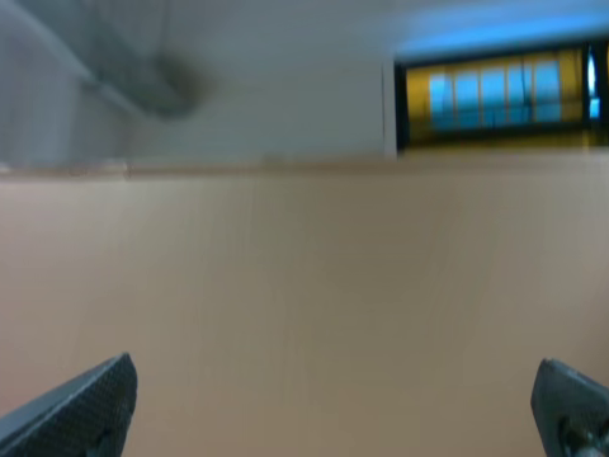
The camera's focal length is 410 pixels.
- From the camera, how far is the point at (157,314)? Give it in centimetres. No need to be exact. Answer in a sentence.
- From the lens, the point at (157,314) is about 74cm away.
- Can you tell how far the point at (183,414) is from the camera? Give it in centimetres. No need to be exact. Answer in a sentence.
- The point at (183,414) is at a depth of 70cm.
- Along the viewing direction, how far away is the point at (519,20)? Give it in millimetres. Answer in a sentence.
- The point at (519,20) has a depth from the camera of 1833mm.
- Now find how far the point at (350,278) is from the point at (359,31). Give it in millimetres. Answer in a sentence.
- Going straight from the point at (359,31) to the point at (350,278) covers 1802mm.
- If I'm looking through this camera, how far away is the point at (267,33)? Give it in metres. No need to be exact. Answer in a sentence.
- The distance between the lens and the point at (267,33) is 2.23m.
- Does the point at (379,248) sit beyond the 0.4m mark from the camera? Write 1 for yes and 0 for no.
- 1
